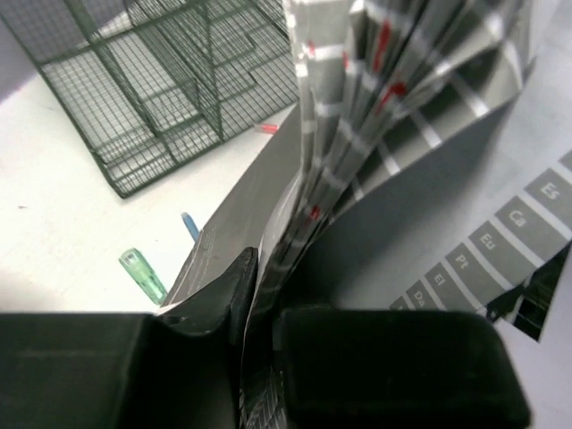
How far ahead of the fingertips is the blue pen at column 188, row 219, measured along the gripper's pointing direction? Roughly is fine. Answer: Roughly 23 centimeters
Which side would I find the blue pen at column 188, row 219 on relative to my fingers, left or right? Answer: Left
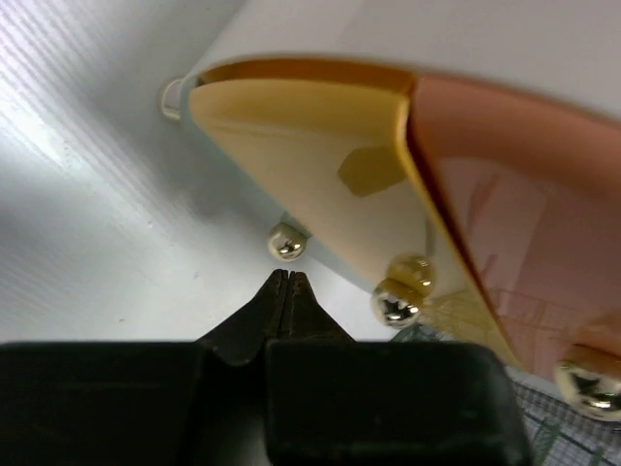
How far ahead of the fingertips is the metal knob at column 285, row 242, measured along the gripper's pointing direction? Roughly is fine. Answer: Roughly 5 centimeters
